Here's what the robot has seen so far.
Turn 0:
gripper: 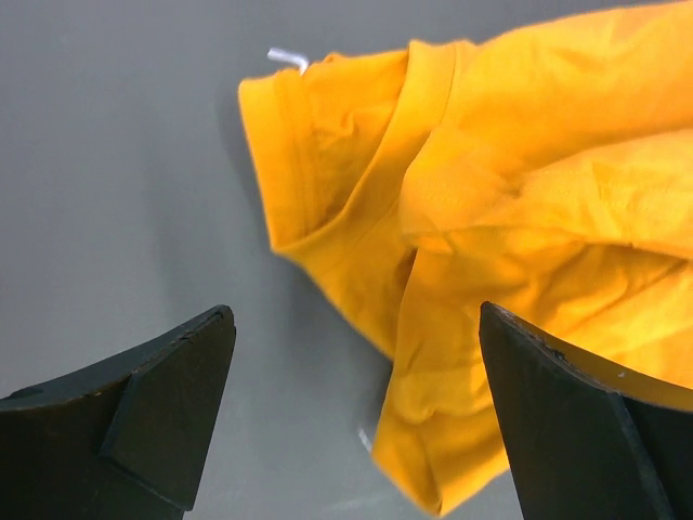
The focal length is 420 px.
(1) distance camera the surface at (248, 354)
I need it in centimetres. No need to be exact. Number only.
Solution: 20
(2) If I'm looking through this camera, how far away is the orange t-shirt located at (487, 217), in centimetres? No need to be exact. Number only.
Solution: 16
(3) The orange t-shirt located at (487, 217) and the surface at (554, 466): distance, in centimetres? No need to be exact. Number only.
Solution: 9
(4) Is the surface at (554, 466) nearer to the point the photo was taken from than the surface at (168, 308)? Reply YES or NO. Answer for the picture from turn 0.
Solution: YES
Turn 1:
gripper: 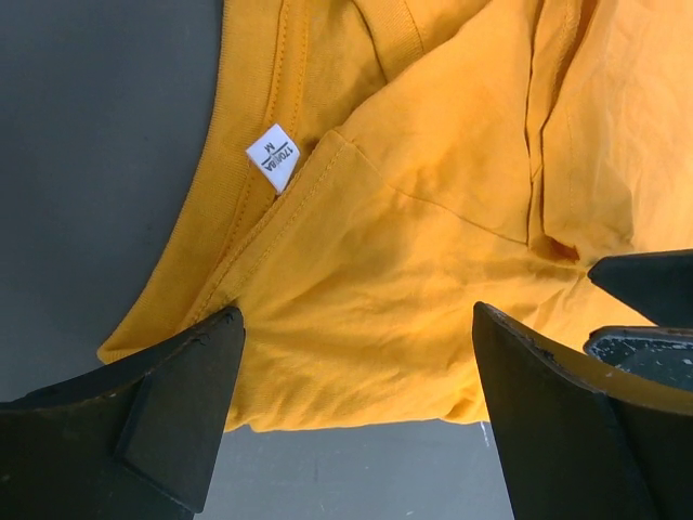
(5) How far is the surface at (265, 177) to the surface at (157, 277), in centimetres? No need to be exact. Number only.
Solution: 5
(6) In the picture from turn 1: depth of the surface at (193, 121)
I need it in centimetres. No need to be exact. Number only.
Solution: 13
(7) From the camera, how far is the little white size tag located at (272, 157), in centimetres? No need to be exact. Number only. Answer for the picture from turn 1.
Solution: 13
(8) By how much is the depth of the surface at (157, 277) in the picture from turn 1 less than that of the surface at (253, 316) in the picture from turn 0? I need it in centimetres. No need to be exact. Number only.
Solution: 7
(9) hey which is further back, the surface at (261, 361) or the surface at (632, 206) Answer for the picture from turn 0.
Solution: surface at (261, 361)
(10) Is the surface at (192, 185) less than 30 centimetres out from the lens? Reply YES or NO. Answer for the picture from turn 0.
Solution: YES
